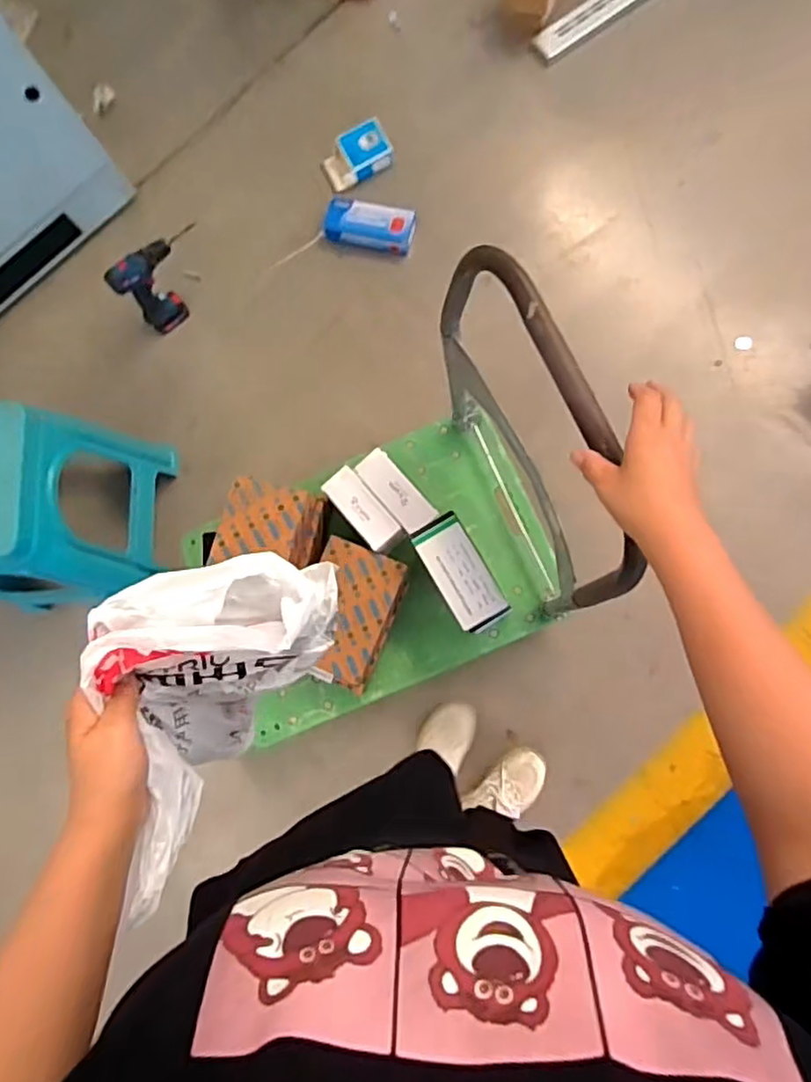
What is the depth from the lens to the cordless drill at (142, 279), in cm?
149.0
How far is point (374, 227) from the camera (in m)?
1.503
